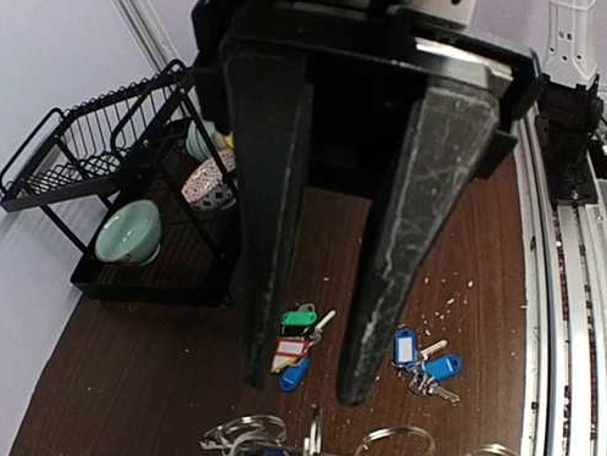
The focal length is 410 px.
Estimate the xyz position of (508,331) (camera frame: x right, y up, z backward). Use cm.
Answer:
(22.1, -10.7, -39.3)

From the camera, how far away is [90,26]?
2.196 feet

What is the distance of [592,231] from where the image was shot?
0.43m

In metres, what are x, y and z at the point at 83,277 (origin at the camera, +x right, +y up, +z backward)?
(-0.361, -0.075, -0.604)

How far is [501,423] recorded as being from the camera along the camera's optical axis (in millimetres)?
333

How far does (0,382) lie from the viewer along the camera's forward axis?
1.623 feet

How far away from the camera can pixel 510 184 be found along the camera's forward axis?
524 millimetres

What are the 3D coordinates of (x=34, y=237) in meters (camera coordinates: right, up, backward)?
(-0.447, -0.007, -0.583)

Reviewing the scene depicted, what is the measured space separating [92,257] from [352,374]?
0.65m

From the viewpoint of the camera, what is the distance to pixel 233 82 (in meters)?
0.09

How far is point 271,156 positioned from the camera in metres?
0.09

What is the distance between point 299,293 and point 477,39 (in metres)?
0.44

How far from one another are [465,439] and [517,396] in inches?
2.70

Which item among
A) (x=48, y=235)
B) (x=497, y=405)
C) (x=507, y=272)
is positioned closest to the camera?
(x=497, y=405)

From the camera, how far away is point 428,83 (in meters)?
0.10

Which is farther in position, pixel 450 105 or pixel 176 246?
pixel 176 246

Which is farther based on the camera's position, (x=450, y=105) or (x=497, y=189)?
(x=497, y=189)

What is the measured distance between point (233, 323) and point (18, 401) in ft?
1.34

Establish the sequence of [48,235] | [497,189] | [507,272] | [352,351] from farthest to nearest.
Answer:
[48,235], [497,189], [507,272], [352,351]

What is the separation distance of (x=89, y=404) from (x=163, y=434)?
15.1 cm

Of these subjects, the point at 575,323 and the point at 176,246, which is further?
the point at 176,246

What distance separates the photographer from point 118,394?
49.4cm

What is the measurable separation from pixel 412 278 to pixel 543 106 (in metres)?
0.48
